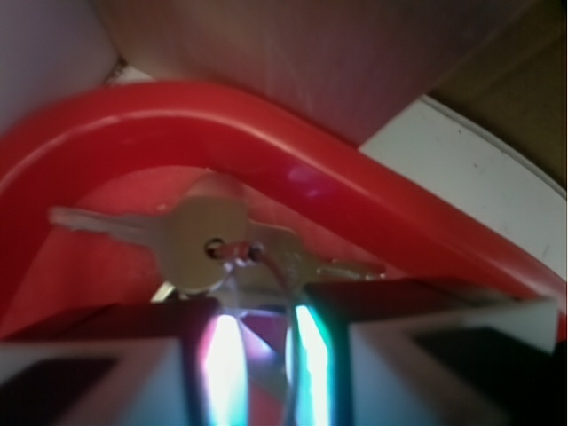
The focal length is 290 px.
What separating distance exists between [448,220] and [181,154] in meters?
0.069

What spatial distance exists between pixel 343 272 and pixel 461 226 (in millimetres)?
31

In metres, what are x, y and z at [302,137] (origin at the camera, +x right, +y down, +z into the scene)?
(0.008, -0.019, 0.069)

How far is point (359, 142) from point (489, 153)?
0.066 m

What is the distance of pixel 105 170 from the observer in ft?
0.244

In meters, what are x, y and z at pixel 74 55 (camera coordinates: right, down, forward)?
(-0.051, -0.043, 0.072)

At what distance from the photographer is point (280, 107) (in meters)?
0.070

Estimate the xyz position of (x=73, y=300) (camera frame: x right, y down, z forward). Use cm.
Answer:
(-5.0, 2.1, 7.2)

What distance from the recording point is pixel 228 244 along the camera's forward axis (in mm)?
70

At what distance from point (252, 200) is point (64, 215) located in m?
0.048

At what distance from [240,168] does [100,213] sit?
0.038 metres

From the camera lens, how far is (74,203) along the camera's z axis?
2.93 inches

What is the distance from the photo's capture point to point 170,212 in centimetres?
7.3

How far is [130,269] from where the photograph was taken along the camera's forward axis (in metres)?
0.075

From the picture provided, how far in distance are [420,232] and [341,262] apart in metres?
0.021

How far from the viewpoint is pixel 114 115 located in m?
0.066

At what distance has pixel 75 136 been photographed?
65 mm

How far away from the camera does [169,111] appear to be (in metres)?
0.068
